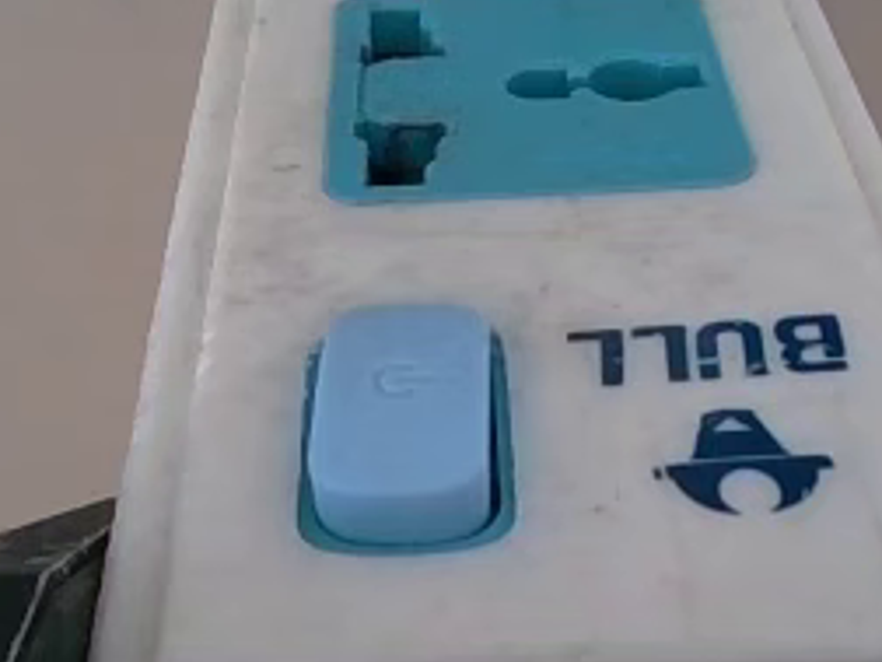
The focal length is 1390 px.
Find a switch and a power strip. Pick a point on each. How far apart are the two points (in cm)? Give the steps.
Switch: at (404, 380), depth ≈ 8.3 cm
Power strip: at (582, 541), depth ≈ 7.7 cm
Offset in the image plane ≈ 1.4 cm
Depth offset = 8.3 - 7.7 = 0.6 cm
Distance = sqrt(offset in the image plane^2 + depth offset^2) = sqrt(1.4^2 + 0.6^2) = 1.5 cm
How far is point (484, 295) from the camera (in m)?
0.092
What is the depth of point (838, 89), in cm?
10.9
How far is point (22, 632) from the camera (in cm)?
7.2
